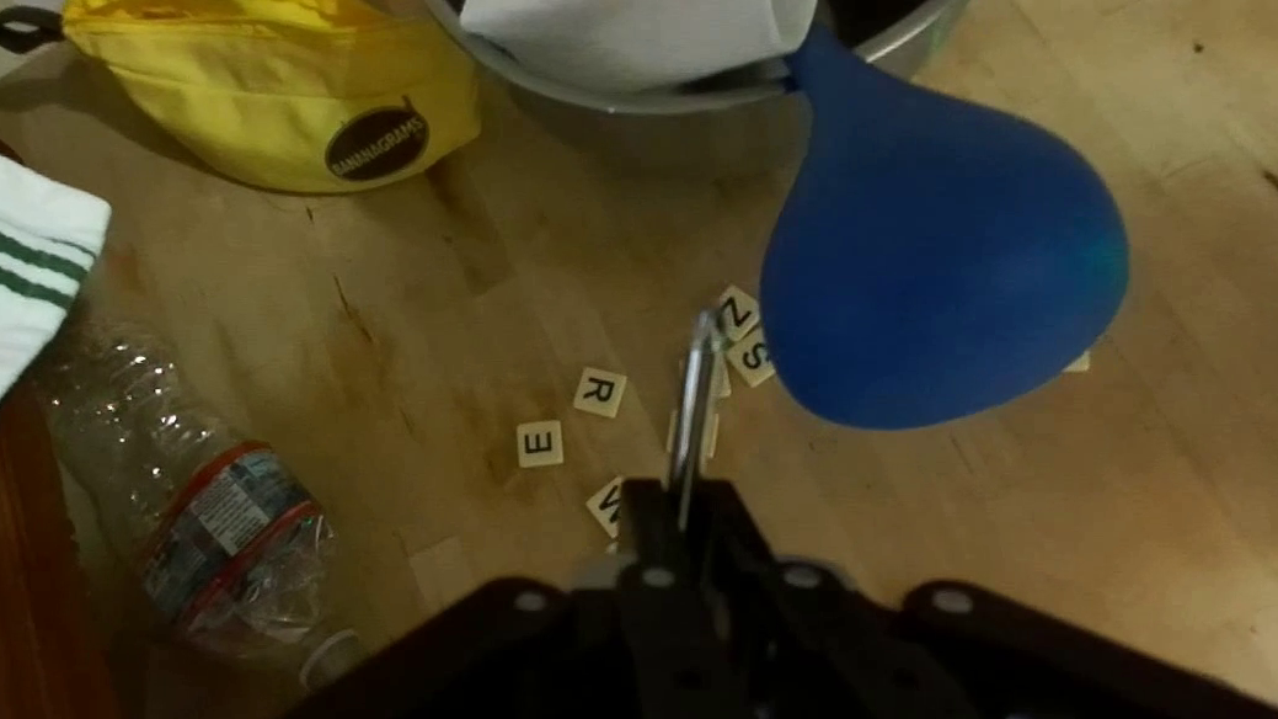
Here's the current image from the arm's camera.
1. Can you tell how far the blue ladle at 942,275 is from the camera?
~0.209 meters.
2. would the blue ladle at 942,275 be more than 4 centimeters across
Yes.
